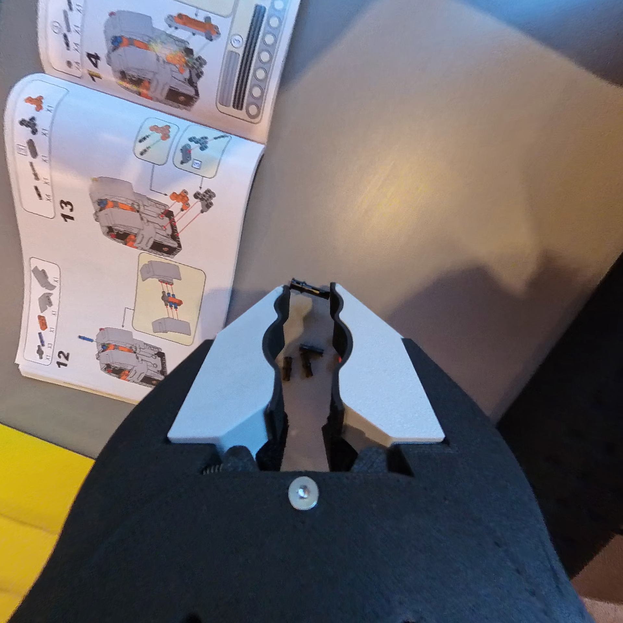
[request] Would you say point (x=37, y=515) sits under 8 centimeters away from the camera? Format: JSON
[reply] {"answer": false}
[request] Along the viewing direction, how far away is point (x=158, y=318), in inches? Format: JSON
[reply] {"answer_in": 6.6}
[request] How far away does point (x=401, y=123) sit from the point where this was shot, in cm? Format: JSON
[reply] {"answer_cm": 14.6}
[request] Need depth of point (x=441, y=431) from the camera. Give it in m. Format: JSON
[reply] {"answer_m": 0.064}
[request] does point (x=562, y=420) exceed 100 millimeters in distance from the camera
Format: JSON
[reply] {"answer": true}
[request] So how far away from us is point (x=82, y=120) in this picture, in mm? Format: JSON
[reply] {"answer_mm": 133}
